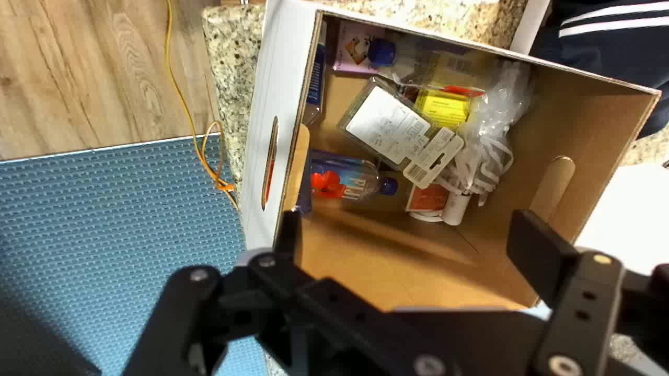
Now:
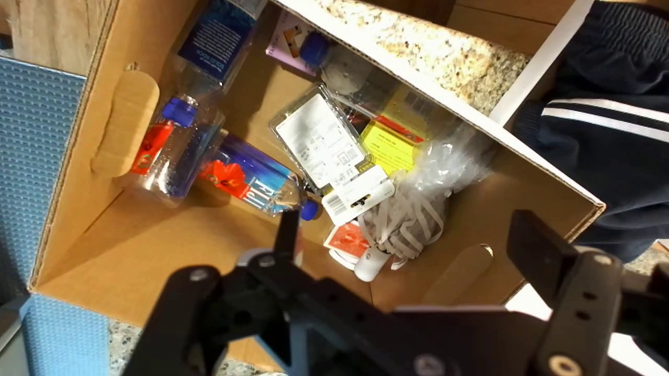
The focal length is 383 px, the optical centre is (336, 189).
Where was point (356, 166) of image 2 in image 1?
[425, 134]
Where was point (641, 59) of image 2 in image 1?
out of view
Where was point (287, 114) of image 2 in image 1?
[352, 113]
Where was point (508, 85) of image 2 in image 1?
[517, 21]
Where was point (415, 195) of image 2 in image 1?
[484, 139]
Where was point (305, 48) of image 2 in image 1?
[377, 52]
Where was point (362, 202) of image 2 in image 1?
[439, 162]
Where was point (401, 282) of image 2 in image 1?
[489, 214]
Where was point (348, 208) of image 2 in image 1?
[428, 171]
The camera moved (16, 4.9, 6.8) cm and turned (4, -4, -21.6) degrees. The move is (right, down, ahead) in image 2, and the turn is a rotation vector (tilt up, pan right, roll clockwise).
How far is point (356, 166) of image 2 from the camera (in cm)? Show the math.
Match in image 1: (425, 134)
Lens distortion: small
Without the rotation = (425, 134) rotated by (-4, 4, 21.6) degrees = (462, 202)
Disparity in x = 462 − 356 = 106 px
Pixels from centre = 462 − 336 = 126 px
Depth = (focal length × move right − pixels from centre × move ahead) ÷ disparity = (383 × 16 − 126 × 6.8) ÷ 106 = (6128 − 856.8) ÷ 106 = 5271.2 ÷ 106 = 49.7 cm
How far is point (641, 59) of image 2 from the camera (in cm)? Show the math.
Match in image 1: out of view, so can't triangulate
Depth ≈ 40.9 cm
